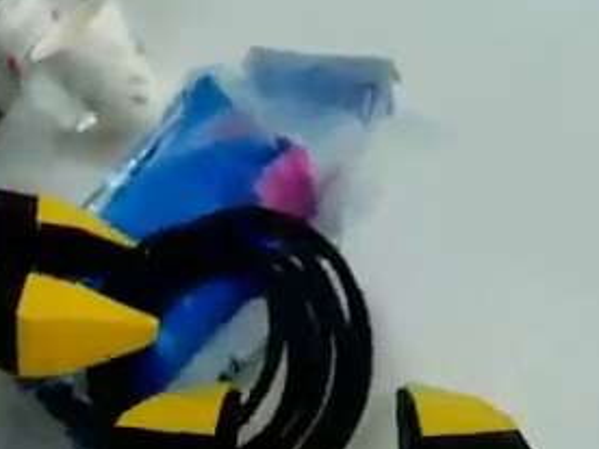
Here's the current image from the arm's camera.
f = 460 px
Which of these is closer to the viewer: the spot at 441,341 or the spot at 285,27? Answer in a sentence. Of the spot at 441,341 and the spot at 285,27, the camera is closer to the spot at 441,341.
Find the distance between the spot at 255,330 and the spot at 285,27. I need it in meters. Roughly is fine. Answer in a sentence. The distance from the spot at 255,330 to the spot at 285,27 is 0.21 m.
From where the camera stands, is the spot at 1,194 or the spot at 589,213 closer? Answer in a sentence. The nearer to the camera, of the spot at 1,194 and the spot at 589,213, is the spot at 589,213.
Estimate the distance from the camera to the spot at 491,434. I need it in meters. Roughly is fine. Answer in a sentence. The camera sees the spot at 491,434 at a depth of 0.07 m.
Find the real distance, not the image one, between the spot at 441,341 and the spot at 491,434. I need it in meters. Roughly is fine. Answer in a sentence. Between the spot at 441,341 and the spot at 491,434, the distance is 0.06 m.
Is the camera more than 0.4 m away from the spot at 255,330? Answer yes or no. No.
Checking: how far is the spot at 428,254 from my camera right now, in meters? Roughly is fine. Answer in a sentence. Looking through the camera, the spot at 428,254 is about 0.15 m away.
